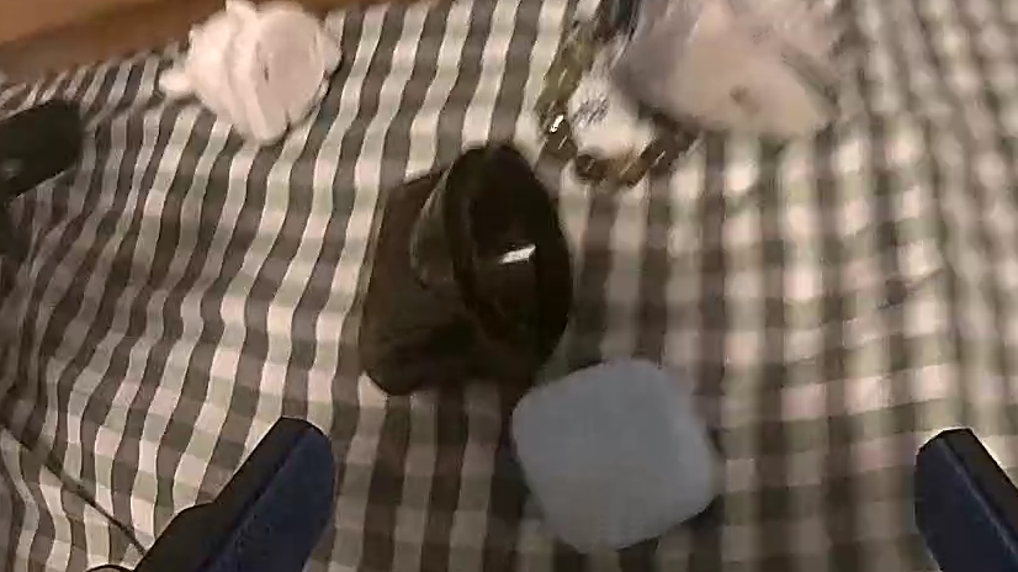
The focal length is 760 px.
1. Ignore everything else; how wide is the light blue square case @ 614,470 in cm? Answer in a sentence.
The width across the light blue square case @ 614,470 works out to 5 cm.
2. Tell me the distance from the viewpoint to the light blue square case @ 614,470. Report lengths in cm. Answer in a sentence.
The estimated depth of the light blue square case @ 614,470 from the camera is 19 cm.
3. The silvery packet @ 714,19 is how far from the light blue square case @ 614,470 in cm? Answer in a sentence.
Between the light blue square case @ 614,470 and the silvery packet @ 714,19, the distance is 12 cm.
